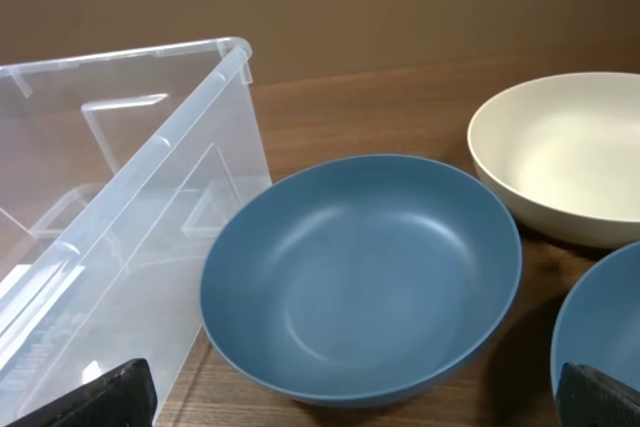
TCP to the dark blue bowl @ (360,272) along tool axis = 19.8 centimeters
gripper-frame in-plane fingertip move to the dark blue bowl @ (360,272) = 0.6 centimeters to the left and 9.0 centimeters down
